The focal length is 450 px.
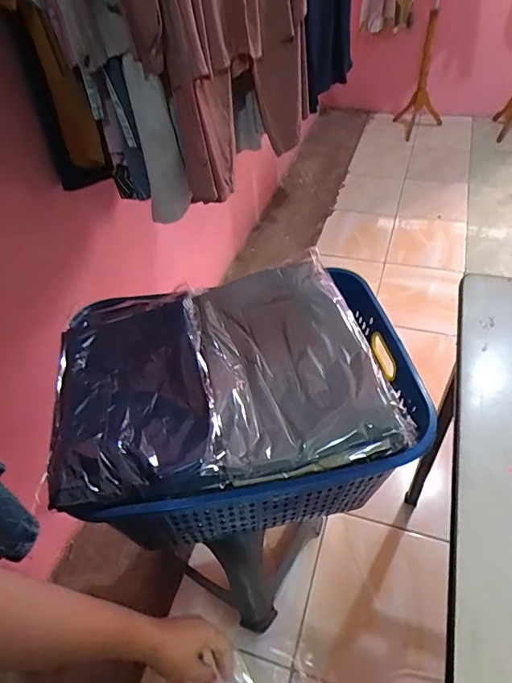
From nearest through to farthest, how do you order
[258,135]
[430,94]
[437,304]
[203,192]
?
[203,192]
[258,135]
[437,304]
[430,94]

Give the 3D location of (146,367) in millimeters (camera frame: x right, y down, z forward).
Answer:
(-168, 40, 688)

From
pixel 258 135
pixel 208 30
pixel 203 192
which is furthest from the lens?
pixel 258 135

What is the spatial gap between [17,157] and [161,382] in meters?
0.523

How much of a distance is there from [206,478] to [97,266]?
82.3 cm

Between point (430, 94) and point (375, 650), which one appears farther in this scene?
point (430, 94)

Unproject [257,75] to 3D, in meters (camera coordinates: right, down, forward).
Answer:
(0.002, -0.550, 0.925)

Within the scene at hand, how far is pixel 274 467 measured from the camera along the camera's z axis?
0.592m

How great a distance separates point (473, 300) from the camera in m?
0.779

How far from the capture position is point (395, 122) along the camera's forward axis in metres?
2.518

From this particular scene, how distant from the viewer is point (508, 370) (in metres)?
0.682

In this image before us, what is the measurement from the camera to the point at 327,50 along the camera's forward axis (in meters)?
1.529

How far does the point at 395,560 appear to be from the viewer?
1229 mm

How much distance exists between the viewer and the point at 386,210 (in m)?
2.203

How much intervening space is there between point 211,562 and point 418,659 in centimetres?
54.8

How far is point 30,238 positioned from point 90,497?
765mm

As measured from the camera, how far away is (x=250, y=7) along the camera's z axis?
82.1 cm

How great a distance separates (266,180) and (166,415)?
5.399ft

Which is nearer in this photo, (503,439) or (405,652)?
(503,439)

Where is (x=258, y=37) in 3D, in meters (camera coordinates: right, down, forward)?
(0.004, -0.588, 0.865)

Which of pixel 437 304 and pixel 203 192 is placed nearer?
pixel 203 192

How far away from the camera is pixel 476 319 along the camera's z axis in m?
0.751

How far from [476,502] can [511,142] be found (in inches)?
96.27
